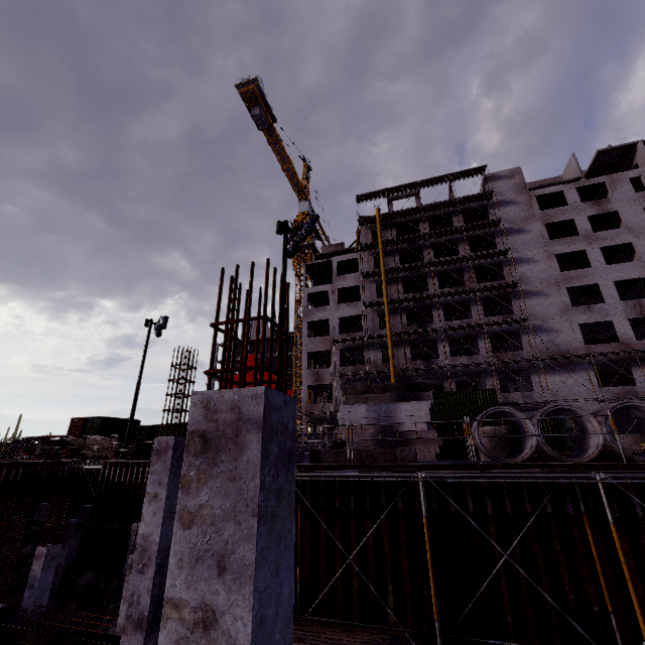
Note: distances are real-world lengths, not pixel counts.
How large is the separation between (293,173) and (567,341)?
161 feet

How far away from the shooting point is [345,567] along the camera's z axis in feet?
32.3

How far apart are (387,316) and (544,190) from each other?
78.1 feet

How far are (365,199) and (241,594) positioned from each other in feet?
152

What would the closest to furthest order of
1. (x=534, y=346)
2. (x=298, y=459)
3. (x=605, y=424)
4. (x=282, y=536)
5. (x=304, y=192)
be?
(x=282, y=536), (x=605, y=424), (x=298, y=459), (x=534, y=346), (x=304, y=192)

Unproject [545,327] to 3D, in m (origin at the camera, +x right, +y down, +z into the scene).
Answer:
(22.28, 0.45, 32.19)

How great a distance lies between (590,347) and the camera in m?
30.4

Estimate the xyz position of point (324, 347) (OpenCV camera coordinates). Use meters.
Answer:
(0.18, 2.95, 38.59)

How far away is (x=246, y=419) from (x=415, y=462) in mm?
10864

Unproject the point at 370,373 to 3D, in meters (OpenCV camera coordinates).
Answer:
(5.19, 5.51, 34.94)

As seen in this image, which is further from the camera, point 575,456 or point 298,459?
point 298,459

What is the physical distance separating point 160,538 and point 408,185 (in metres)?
43.9

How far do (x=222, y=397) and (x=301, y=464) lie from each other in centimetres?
1064

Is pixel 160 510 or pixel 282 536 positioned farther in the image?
pixel 160 510

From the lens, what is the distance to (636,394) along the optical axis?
2814 cm

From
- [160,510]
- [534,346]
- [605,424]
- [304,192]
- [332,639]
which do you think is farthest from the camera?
[304,192]

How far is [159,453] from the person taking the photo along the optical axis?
801 centimetres

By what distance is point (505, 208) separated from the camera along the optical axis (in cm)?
3800

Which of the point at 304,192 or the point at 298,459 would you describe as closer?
the point at 298,459

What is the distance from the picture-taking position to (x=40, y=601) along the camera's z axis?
13258 mm

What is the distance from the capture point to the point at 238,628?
1788 mm

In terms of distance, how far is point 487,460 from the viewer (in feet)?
41.3

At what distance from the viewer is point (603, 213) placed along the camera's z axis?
3447 centimetres
